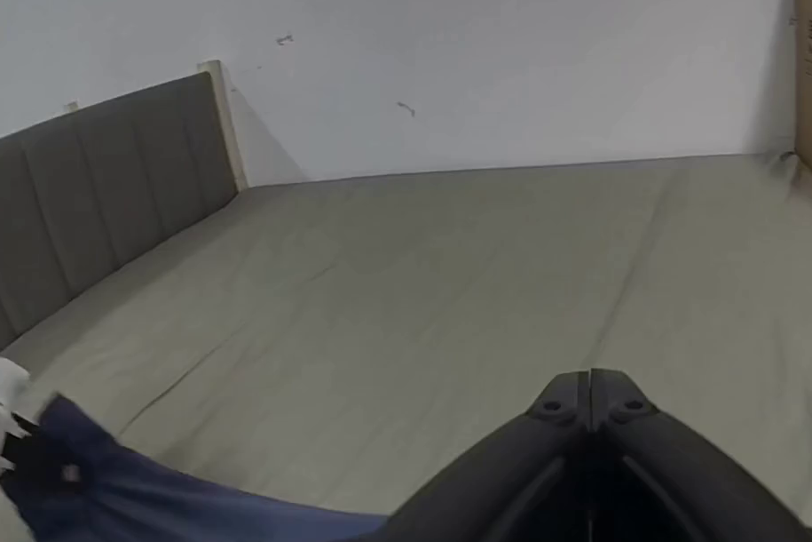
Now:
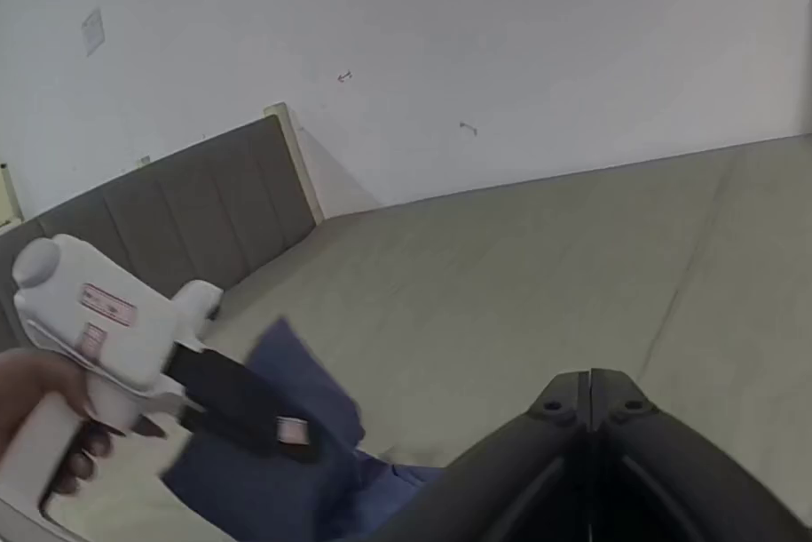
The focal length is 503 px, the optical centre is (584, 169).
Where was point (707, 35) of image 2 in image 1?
[666, 41]
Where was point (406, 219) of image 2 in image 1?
[332, 198]
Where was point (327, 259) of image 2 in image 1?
[245, 232]
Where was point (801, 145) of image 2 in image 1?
[748, 164]
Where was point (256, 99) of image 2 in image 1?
[192, 57]
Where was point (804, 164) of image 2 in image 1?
[751, 185]
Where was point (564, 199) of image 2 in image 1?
[499, 194]
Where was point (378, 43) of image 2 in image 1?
[324, 8]
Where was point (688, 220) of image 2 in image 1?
[628, 232]
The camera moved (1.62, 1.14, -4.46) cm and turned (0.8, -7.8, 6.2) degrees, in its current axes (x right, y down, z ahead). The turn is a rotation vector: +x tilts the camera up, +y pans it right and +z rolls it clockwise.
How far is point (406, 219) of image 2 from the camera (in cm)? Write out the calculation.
Match in image 1: (332, 198)
Lens distortion: too large to triangulate
Estimated depth ≈ 120.9 cm
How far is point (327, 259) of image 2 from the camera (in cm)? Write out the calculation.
Match in image 1: (245, 232)
Lens distortion: too large to triangulate
Estimated depth ≈ 105.7 cm
